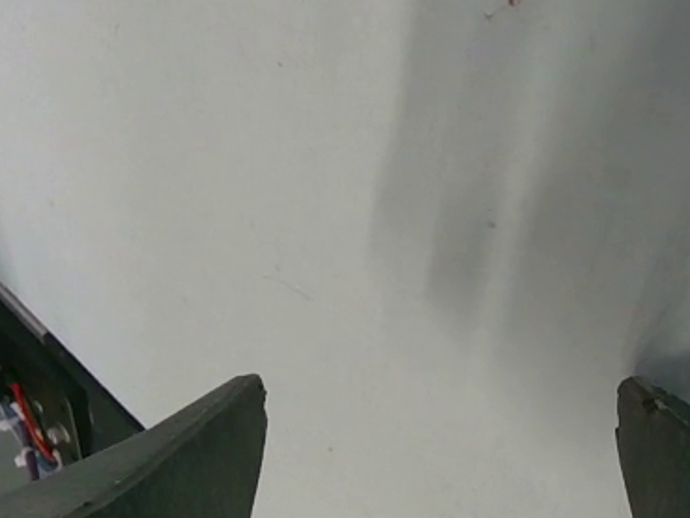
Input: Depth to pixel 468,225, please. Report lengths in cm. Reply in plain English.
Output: In this image, the depth of pixel 468,225 is roughly 16.2 cm.
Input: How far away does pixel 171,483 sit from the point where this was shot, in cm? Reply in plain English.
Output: The z-distance from the camera to pixel 171,483 is 10.1 cm.
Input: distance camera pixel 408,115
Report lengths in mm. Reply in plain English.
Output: Pixel 408,115 has a depth from the camera of 165 mm.
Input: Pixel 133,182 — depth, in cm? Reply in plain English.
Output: Pixel 133,182 sits 27.9 cm from the camera.
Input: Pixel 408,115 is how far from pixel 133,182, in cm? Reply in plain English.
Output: The real-world distance between pixel 133,182 and pixel 408,115 is approximately 14.5 cm.
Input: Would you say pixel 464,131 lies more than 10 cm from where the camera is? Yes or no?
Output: yes
